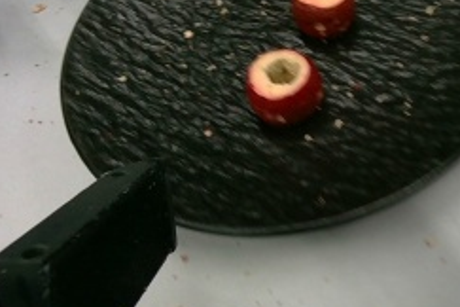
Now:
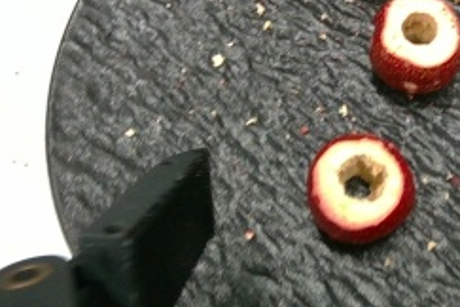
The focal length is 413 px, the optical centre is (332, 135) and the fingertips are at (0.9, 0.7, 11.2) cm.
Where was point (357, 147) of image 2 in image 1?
[278, 54]
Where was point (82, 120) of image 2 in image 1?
[87, 72]
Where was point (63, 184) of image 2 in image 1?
[72, 108]
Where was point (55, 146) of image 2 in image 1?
[67, 86]
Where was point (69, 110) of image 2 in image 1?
[78, 66]
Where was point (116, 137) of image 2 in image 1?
[112, 82]
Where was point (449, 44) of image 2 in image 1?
out of view
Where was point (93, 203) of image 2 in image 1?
[93, 120]
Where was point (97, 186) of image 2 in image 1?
[96, 111]
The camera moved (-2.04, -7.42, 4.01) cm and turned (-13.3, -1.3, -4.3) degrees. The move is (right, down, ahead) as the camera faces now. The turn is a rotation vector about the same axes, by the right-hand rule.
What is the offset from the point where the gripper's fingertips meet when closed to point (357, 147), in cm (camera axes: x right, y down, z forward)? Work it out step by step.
In image 1: (278, 54)
Lens distortion: small
Corrected for the turn = (278, 54) rotated by (13.3, 1.3, 4.3) degrees = (294, -56)
Disparity in y = -56 - 147 = -203 px
Pixels from centre = -56 - 135 = -191 px
Depth = (focal length × move down - pixels from centre × move ahead) / disparity = (413 × (-7.42) - (-191) × 4.01) / (-203) = (-3064.46 - (-765.91)) / (-203) = -2298.55 / (-203) = 11.3 cm
Right of the camera = (x - centre x) × depth / focal length = (357 - 332) × 11.3 / 413 = 0.7 cm
Down from the camera = (y - centre y) × depth / focal length = (147 - 135) × 11.3 / 413 = 0.3 cm
From the fingertips = (right, down, depth) - fingertips = (0.7, 0.3, 11.3) - (0.9, 0.7, 11.2) = (-0.2, -0.4, 0.1) cm
Would closing now pinch that exact spot? yes
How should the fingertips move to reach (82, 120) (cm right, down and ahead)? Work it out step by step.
In image 1: (87, 72)
Lens distortion: small
Corrected for the turn = (87, 72) rotated by (13.3, 1.3, 4.3) degrees = (92, -50)
Disparity in y = -50 - 120 = -170 px
Pixels from centre = -50 - 135 = -185 px
Depth = (focal length × move down - pixels from centre × move ahead) / disparity = (413 × (-7.42) - (-185) × 4.01) / (-170) = (-3064.46 - (-741.85)) / (-170) = -2322.61 / (-170) = 13.7 cm
Right of the camera = (x - centre x) × depth / focal length = (82 - 332) × 13.7 / 413 = -8.3 cm
Down from the camera = (y - centre y) × depth / focal length = (120 - 135) × 13.7 / 413 = -0.5 cm
From the fingertips = (right, down, depth) - fingertips = (-8.3, -0.5, 13.7) - (0.9, 0.7, 11.2) = (-9.2, -1.2, 2.5) cm
Would closing now pinch that exact spot? no
